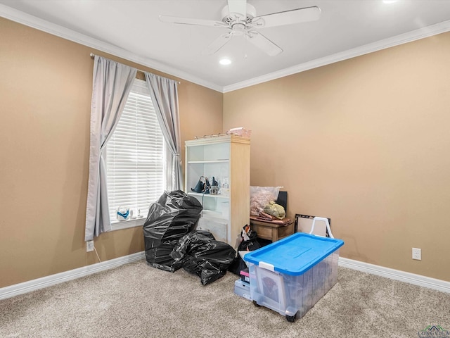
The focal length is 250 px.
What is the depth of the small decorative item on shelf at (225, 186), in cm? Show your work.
Endpoints: (224, 177), (224, 196)
True size ≈ 27.7 cm
Size in the image = 196 - 177 = 19 px
Depth = focal length * true size / size in the image = 250 * 27.7 / 19 = 364.5 cm
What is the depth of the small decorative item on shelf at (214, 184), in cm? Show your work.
Endpoints: (214, 176), (212, 194)
True size ≈ 27.1 cm
Size in the image = sqrt((214 - 212)^2 + (194 - 176)^2) = 18 px
Depth = focal length * true size / size in the image = 250 * 27.1 / 18 = 376.4 cm
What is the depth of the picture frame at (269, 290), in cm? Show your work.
Endpoints: (257, 267), (283, 313)
True size ≈ 45.2 cm
Size in the image = sqrt((283 - 257)^2 + (313 - 267)^2) = 53 px
Depth = focal length * true size / size in the image = 250 * 45.2 / 53 = 213.2 cm
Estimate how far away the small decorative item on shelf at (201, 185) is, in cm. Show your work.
Endpoints: (191, 191), (214, 177)
True size ≈ 40.1 cm
Size in the image = sqrt((214 - 191)^2 + (191 - 177)^2) = 27 px
Depth = focal length * true size / size in the image = 250 * 40.1 / 27 = 371.3 cm
